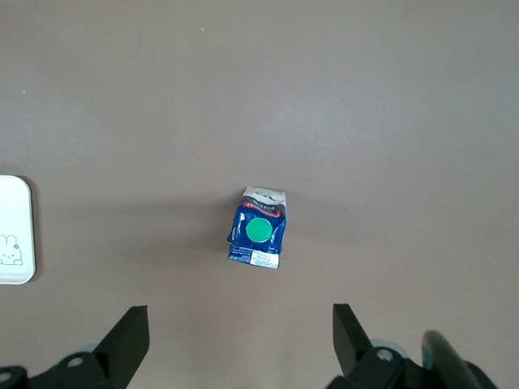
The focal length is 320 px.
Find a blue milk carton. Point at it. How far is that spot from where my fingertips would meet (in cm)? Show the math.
Where the fingertips would meet: pixel (240, 310), depth ~ 16.4 cm
Blue milk carton: pixel (255, 238), depth ~ 41.3 cm
Ahead = object depth - fingertip depth = 41.3 - 16.4 = 24.9 cm
Right of the fingertips ~ 0.2 cm
Down from the fingertips ~ -0.3 cm
Distance = sqrt(ahead**2 + right**2 + down**2) = sqrt(24.9**2 + 0.2**2 + (-0.3)**2) = 24.9 cm
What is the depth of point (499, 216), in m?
0.616
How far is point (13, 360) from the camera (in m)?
0.667
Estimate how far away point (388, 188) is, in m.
0.611
